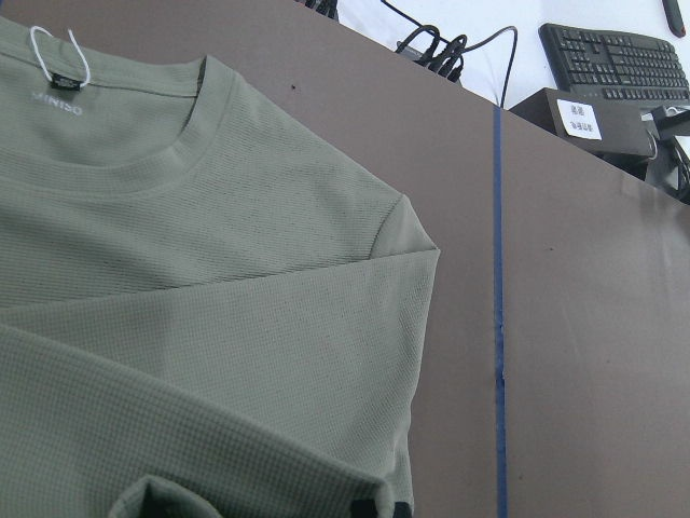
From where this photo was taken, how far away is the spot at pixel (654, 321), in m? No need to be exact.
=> 0.57 m.
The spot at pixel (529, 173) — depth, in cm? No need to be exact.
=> 51 cm from the camera.
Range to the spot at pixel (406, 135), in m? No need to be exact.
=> Roughly 0.43 m from the viewpoint.
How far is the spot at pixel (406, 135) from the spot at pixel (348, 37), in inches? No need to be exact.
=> My estimate is 4 in.
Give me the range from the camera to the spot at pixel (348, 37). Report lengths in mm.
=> 420 mm from the camera.
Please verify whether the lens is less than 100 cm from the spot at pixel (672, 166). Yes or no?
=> yes
